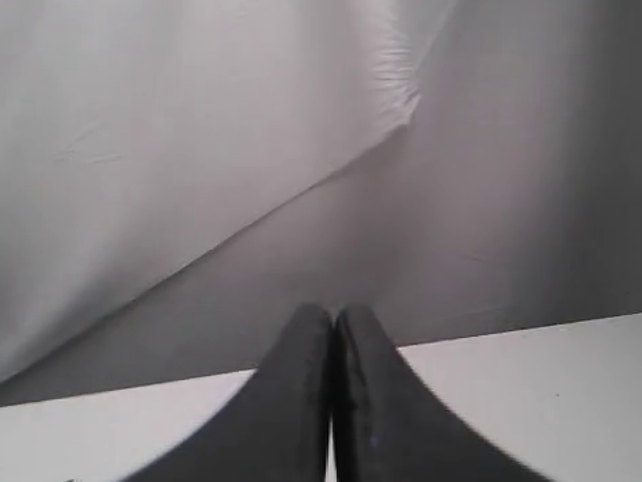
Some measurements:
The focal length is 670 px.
pixel (280,88) z distance from camera (meters) ... 0.87
lens-to-pixel (171,293) distance (meters) ... 1.01
pixel (14,447) depth from viewpoint (meters) ... 0.70
sensor-to-pixel (477,122) distance (meters) ... 0.87
